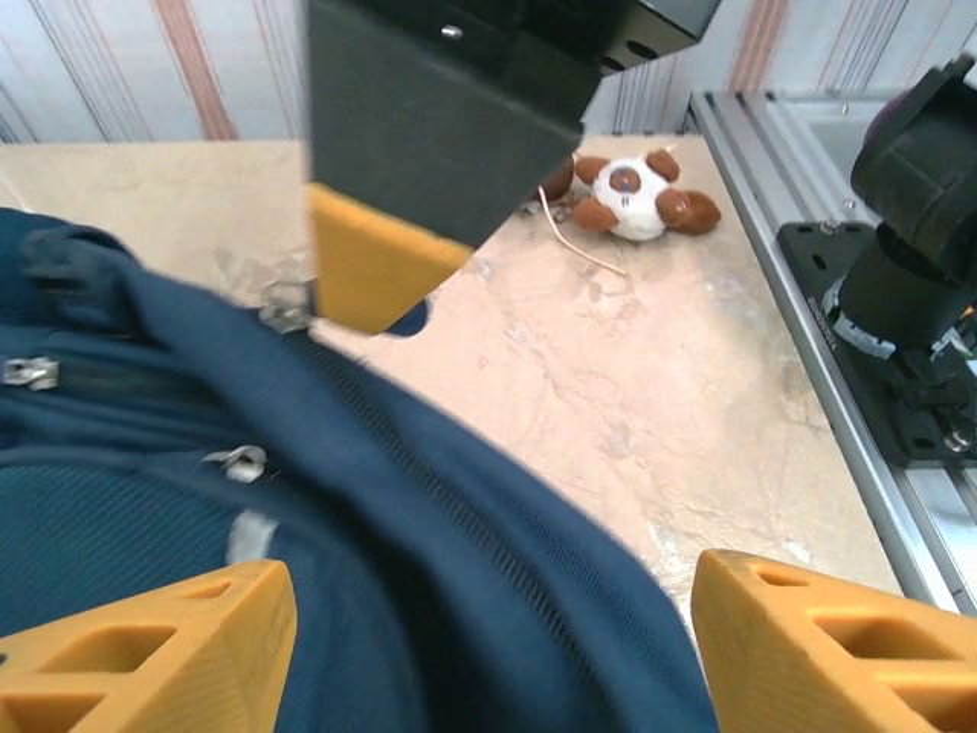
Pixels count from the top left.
Turning the camera which way, right or left, would fail to move the bag at pixel (x=180, y=439) toward the centre of the frame?
Answer: Right
If I poke the bag at pixel (x=180, y=439) on its right side, will it slide toward the centre of the photo?
Answer: No
